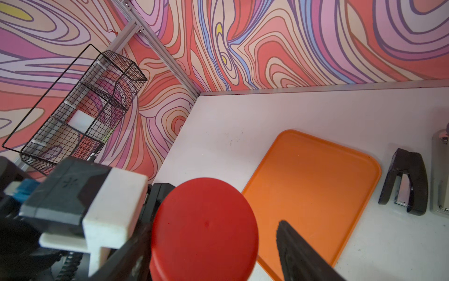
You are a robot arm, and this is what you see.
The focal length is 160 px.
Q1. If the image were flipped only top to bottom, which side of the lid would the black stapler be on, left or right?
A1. right

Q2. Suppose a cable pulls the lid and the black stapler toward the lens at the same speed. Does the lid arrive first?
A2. yes

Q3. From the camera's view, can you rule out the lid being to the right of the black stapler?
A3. yes

